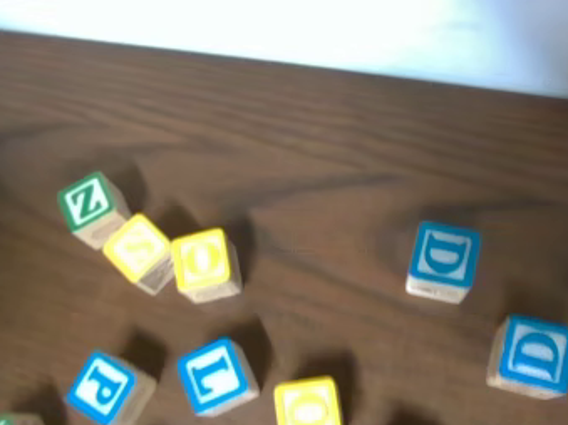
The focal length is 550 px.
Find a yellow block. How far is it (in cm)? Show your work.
Location: (307, 399)
Edge pixels: (276, 417), (340, 409)
Size in pixels = √((340 - 276)² + (417 - 409)²) = 64 px
True size ≈ 3.1 cm
Depth = focal length × true size / size in pixels = 550 × 3.1 / 64 = 26.6 cm
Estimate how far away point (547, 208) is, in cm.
29.4
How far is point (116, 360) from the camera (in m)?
0.291
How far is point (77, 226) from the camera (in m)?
0.312
